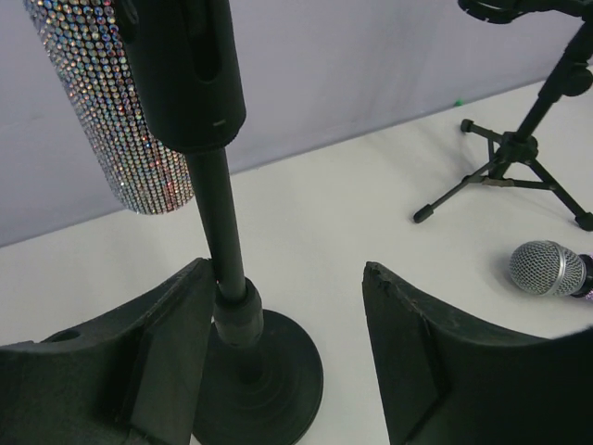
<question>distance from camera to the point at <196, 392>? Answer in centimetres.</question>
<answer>~11.9 cm</answer>
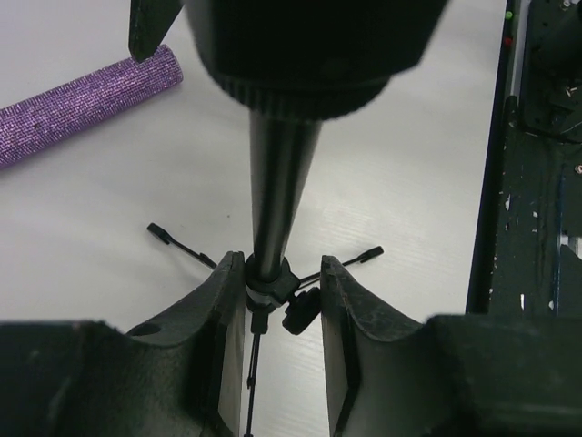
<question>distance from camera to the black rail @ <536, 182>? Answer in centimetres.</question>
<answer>~35.6 cm</answer>
